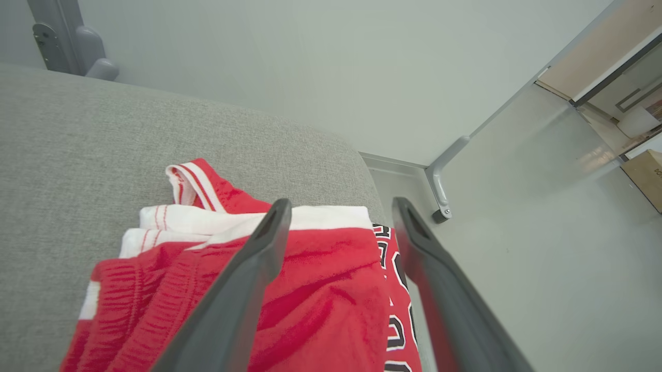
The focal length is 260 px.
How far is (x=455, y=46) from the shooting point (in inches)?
20.19

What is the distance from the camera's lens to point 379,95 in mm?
594

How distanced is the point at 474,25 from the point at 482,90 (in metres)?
0.176

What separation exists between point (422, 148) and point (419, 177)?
19.4cm

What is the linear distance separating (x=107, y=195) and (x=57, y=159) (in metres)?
0.046

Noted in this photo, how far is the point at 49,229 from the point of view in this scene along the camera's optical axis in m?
0.153

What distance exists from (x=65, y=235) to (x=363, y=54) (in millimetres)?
518

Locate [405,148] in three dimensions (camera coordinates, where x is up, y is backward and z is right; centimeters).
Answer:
(11.6, -75.7, 22.3)

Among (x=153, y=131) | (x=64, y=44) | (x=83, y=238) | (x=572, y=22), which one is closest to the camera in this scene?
(x=83, y=238)

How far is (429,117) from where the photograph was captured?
0.667 meters

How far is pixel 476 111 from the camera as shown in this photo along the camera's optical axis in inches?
26.21

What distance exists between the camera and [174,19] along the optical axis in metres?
0.417

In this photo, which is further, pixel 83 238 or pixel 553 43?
pixel 553 43

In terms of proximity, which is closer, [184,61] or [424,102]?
[184,61]

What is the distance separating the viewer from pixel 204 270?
133mm

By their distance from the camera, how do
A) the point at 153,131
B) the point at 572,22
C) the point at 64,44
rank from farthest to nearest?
1. the point at 572,22
2. the point at 64,44
3. the point at 153,131

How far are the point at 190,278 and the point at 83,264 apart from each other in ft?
0.276

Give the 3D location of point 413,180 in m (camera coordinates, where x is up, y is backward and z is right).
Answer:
(0.023, -0.916, 0.298)

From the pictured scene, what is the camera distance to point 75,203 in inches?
6.59

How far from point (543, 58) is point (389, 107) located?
0.354 meters

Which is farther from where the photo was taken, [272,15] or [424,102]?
[424,102]

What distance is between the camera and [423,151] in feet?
2.572

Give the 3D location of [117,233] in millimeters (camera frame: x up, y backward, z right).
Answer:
(-31, -169, -144)
